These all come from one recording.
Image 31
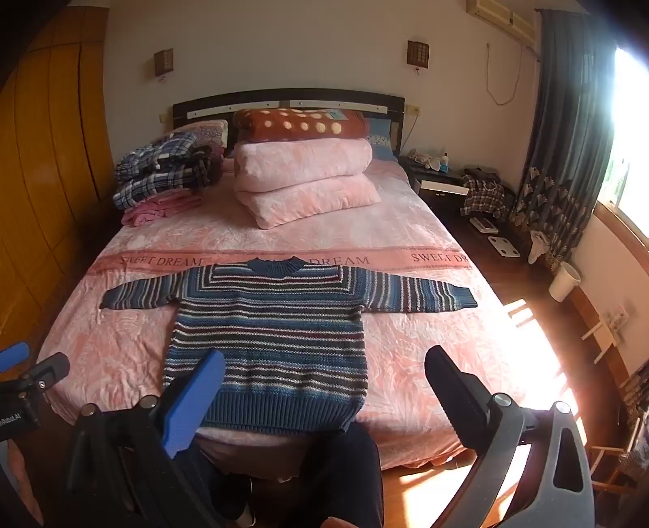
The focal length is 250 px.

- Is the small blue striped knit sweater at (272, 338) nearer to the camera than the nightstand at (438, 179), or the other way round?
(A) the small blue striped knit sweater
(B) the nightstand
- A
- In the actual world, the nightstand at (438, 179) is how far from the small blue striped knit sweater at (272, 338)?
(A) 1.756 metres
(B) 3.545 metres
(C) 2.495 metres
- A
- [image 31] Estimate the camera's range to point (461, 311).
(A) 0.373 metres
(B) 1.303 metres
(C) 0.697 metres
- C
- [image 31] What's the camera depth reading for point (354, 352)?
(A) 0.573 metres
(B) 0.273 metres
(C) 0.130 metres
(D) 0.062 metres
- A
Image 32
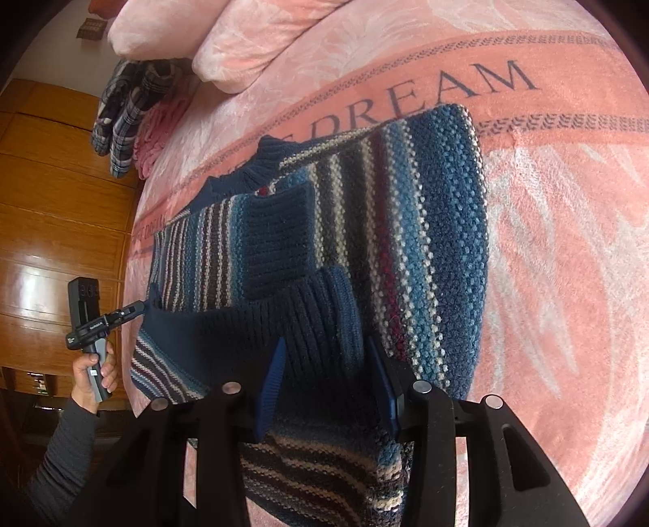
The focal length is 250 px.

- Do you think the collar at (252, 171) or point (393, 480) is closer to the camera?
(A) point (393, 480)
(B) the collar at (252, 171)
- A
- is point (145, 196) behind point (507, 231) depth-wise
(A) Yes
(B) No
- A
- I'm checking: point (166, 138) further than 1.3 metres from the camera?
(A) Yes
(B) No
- B
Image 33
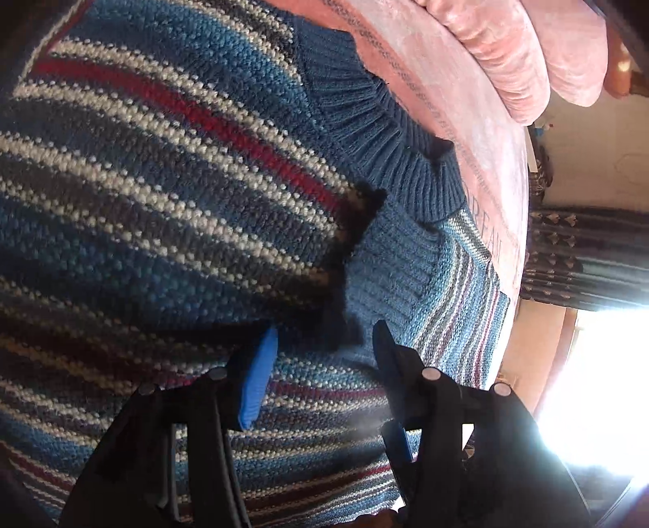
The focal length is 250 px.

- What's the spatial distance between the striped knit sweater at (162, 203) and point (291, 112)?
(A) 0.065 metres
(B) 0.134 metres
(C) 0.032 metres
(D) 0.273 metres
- A
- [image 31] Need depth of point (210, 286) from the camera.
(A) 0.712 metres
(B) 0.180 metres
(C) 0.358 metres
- A
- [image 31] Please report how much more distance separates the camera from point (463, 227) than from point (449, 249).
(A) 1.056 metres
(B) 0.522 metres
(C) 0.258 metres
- A
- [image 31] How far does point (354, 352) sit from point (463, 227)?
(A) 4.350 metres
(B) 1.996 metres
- B
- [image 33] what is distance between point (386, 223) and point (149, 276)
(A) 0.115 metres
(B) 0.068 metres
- A
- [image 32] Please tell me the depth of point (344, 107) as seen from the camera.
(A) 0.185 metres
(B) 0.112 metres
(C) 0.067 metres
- A
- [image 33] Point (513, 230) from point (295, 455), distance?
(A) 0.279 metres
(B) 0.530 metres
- B
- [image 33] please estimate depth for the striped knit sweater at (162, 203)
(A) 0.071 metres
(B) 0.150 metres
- A
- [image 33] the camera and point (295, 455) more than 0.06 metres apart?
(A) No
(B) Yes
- B
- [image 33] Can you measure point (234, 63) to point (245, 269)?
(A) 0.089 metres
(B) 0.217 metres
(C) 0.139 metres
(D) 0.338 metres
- A
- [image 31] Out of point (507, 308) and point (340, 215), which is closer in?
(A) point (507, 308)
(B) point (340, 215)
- B
